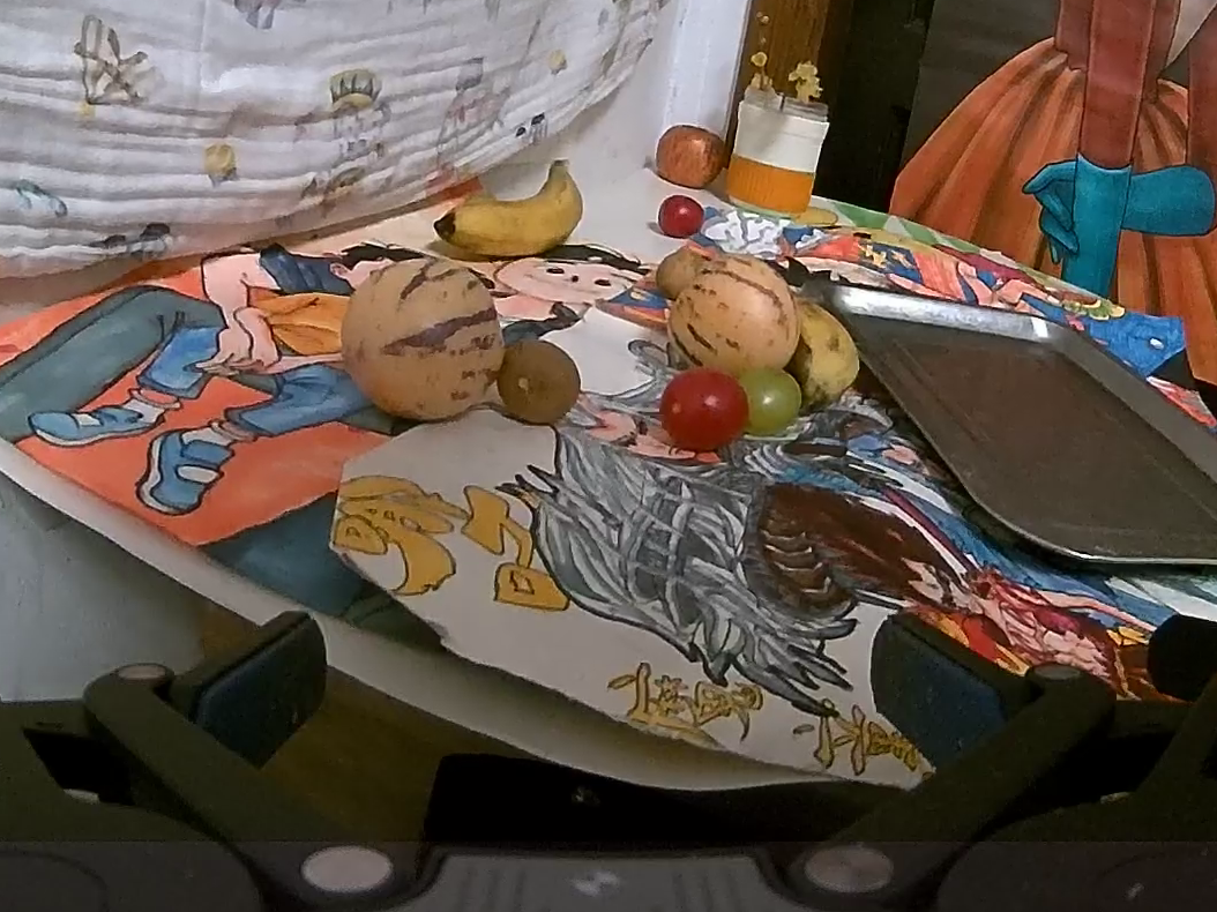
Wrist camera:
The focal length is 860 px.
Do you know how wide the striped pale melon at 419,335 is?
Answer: 49 mm
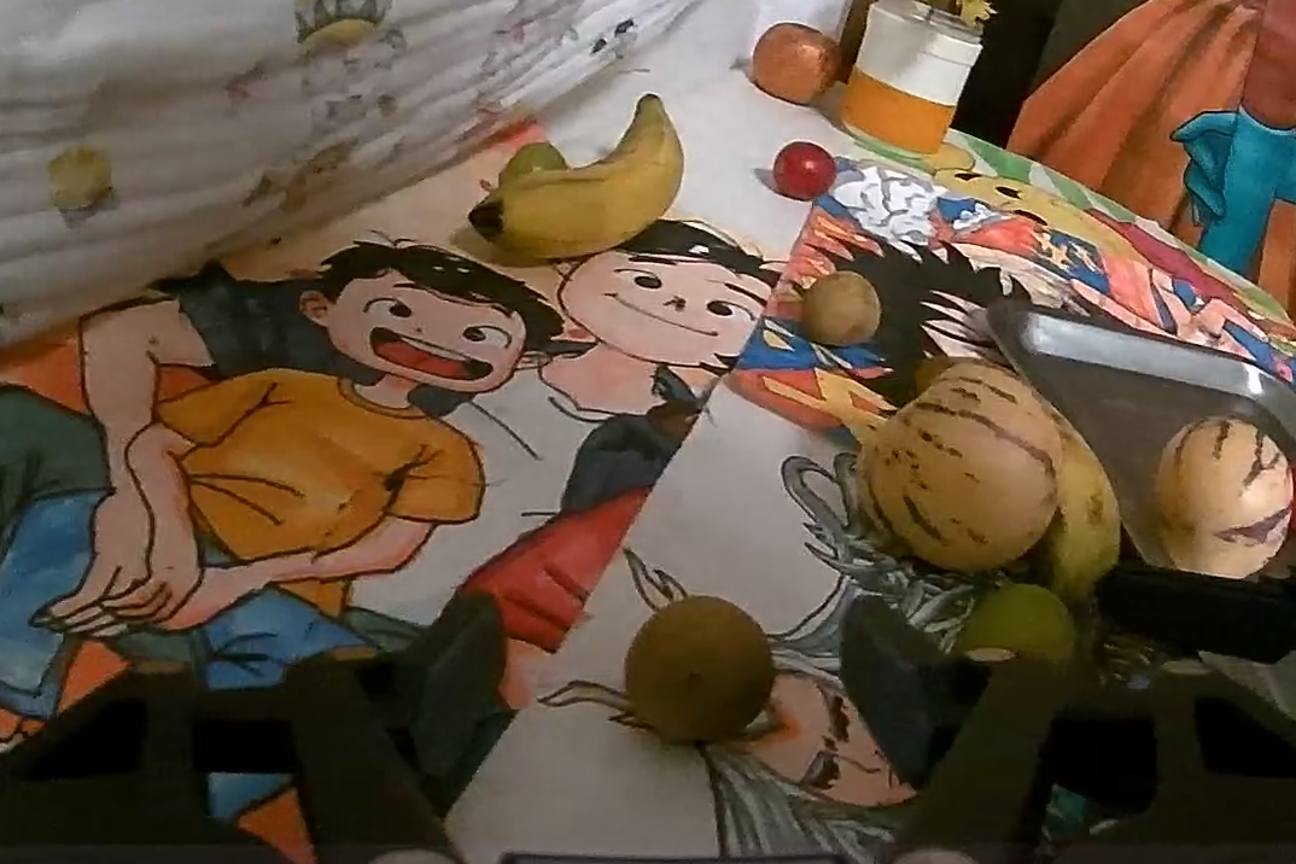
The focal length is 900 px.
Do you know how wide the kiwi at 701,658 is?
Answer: 27 mm
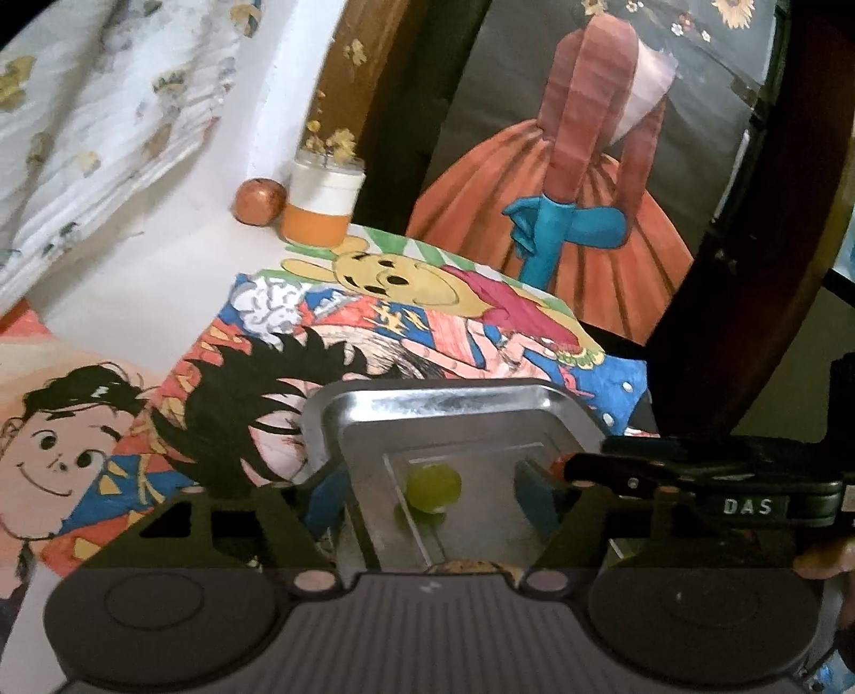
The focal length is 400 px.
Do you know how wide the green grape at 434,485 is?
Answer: 26 mm
